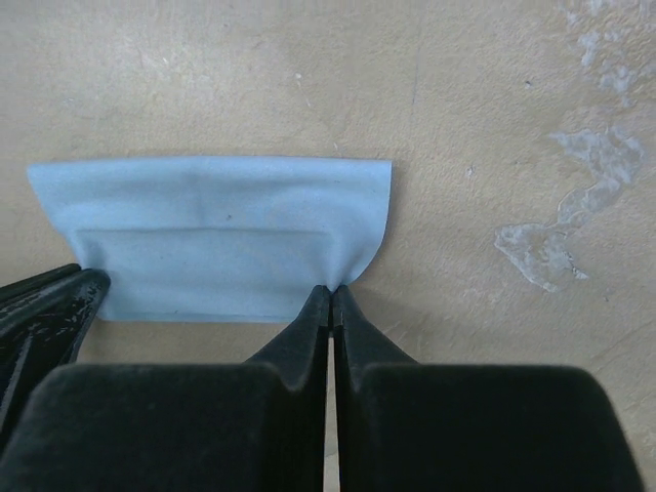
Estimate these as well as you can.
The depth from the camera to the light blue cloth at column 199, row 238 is 16 cm.
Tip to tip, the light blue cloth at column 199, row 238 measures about 13 cm.
